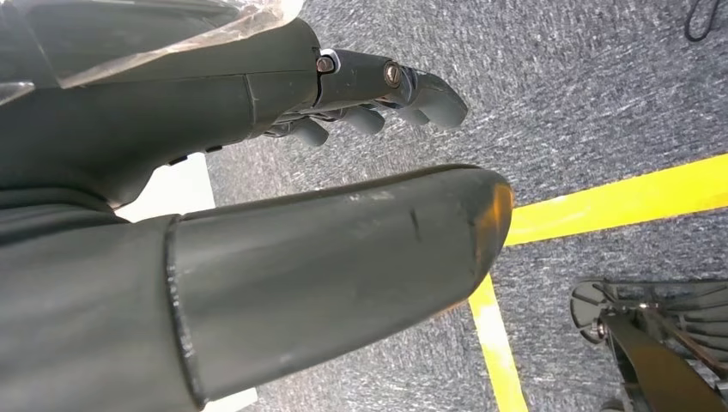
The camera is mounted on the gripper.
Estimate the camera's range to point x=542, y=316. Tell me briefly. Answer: It's roughly 60.4 cm from the lens.
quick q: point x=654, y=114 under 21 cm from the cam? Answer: no
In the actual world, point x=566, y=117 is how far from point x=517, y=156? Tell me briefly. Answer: ~9.1 cm
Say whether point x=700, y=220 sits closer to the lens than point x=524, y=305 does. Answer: yes
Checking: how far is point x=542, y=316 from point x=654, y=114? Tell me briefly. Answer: Just about 33.5 cm.
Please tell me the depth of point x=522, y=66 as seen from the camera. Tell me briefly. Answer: Roughly 56.0 cm from the viewpoint.
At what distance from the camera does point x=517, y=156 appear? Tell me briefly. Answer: Roughly 59.1 cm.
